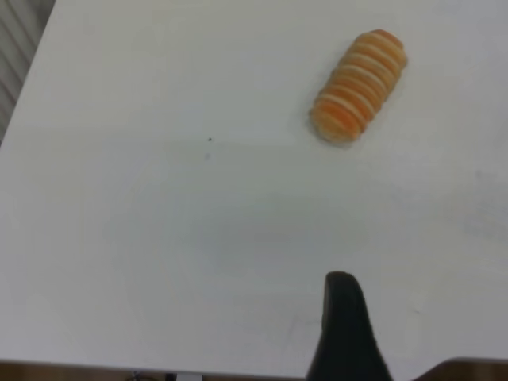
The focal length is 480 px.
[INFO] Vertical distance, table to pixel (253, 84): 0.0 centimetres
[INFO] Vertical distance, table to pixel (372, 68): 3.8 centimetres
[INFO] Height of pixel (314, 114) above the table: 2.6 centimetres
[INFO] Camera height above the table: 42.7 centimetres
